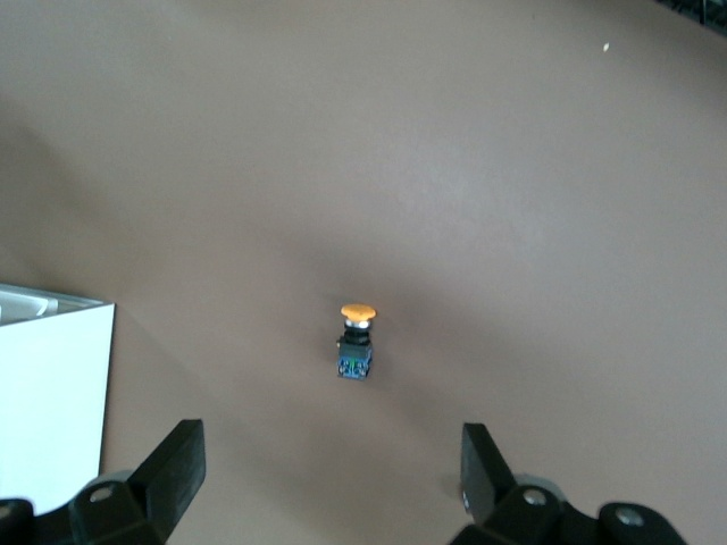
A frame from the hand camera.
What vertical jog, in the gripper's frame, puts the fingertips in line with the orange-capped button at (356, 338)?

Down 5.0cm

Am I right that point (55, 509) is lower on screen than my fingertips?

Yes

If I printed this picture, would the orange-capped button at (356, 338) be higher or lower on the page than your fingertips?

Higher

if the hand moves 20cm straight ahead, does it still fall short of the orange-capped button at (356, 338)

Yes

